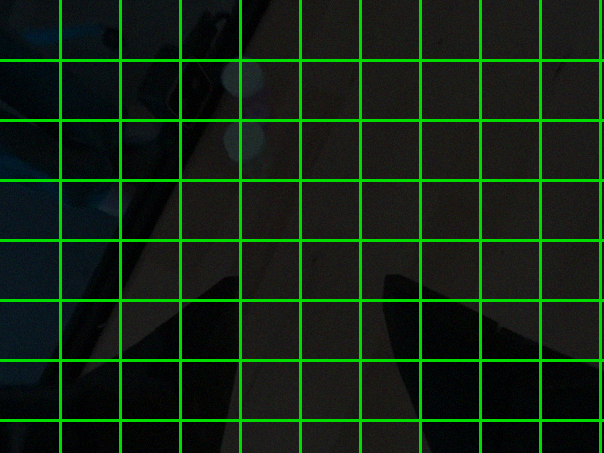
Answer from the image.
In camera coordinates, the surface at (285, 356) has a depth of 0.291 m.
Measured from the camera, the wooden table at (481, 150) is 0.306 m away.
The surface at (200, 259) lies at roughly 0.311 m from the camera.
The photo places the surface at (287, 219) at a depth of 0.310 m.
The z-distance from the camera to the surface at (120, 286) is 0.316 m.
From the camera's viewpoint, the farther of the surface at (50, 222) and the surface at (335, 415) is the surface at (50, 222).
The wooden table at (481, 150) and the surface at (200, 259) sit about 0.226 m from each other.
